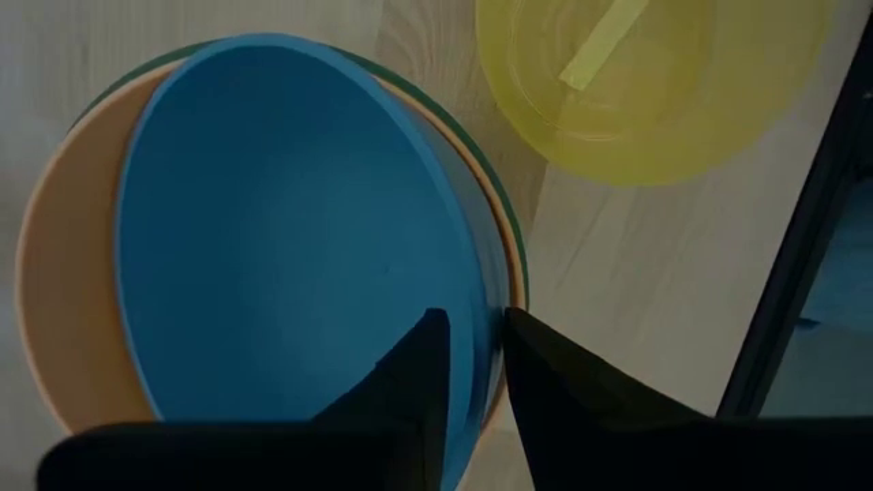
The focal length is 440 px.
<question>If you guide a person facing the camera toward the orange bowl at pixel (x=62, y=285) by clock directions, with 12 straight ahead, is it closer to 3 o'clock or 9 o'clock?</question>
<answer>3 o'clock</answer>
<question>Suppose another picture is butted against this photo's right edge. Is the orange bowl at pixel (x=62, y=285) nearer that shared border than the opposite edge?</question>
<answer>no</answer>
